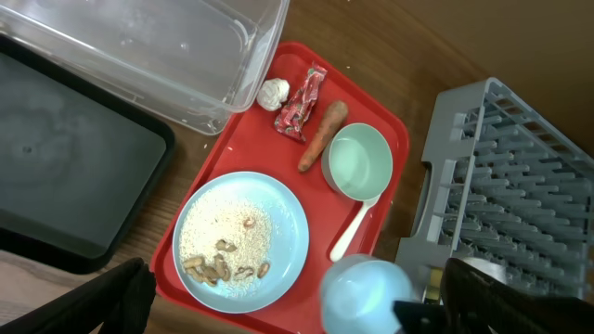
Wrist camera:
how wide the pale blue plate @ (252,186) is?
approximately 7.2 inches
